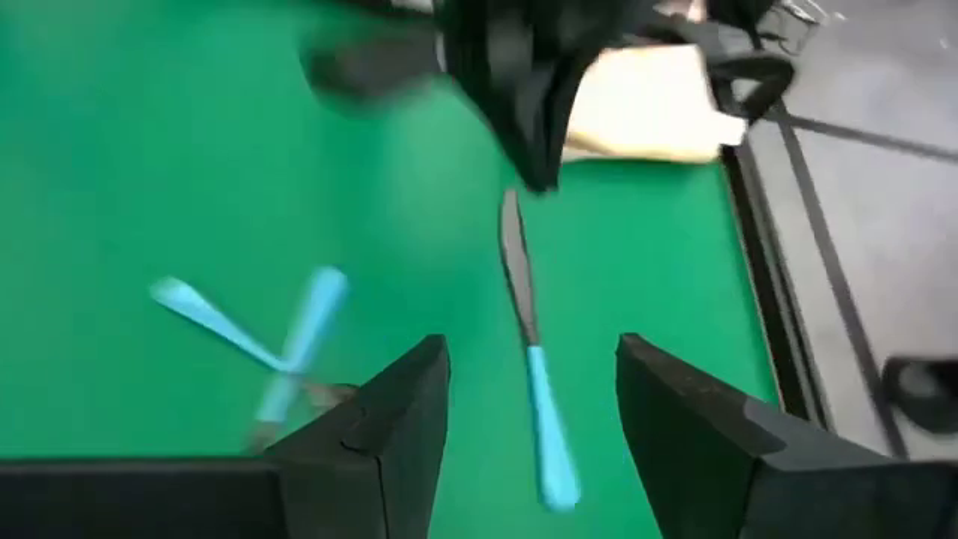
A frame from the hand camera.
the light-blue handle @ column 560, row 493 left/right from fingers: right 3.9 cm
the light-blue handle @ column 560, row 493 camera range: 29.4 cm
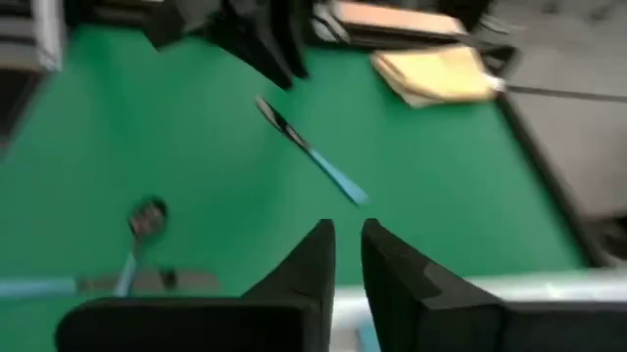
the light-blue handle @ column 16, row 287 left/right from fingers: left 28.1 cm
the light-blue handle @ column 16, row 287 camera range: 28.4 cm
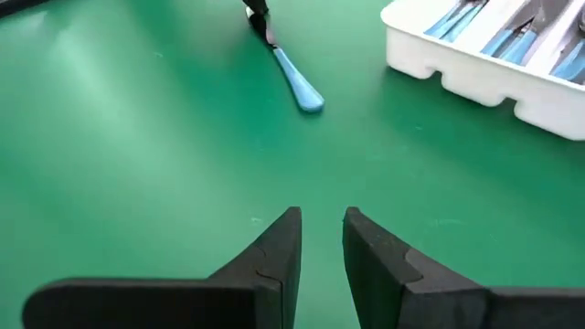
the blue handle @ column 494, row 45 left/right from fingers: right 18.1 cm
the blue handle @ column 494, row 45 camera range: 27.8 cm
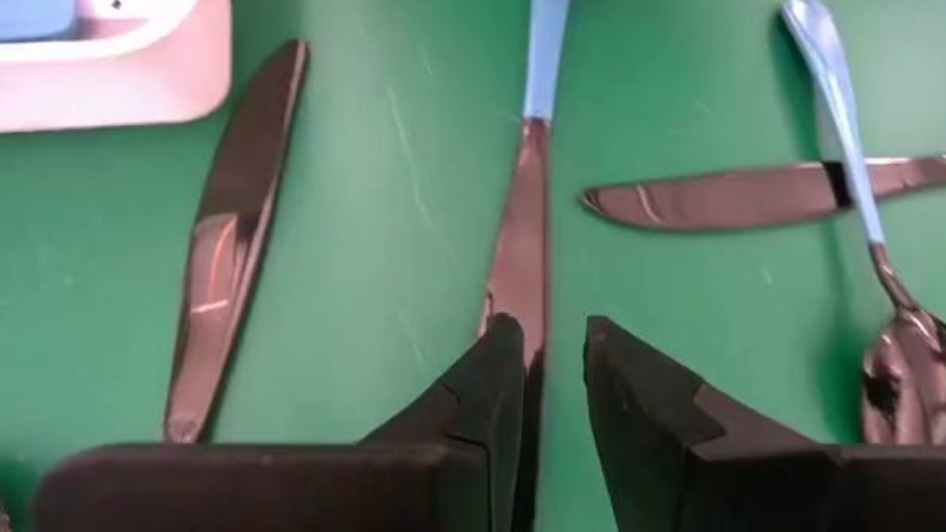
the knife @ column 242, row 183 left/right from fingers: left 8.9 cm
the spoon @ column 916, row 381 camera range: 14.1 cm
